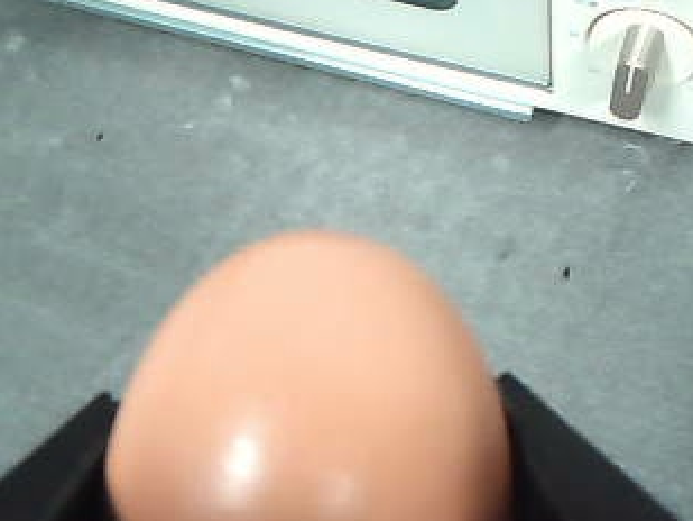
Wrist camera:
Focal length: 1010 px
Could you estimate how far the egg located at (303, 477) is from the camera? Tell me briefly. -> 8.9cm.
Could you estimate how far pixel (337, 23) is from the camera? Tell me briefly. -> 40.0cm.
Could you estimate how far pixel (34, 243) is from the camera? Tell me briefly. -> 43.6cm.
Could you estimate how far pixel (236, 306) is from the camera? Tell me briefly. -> 9.9cm.
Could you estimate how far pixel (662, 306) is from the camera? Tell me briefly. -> 37.5cm.
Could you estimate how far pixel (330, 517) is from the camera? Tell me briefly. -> 8.8cm.
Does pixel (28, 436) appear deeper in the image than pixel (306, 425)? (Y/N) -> Y
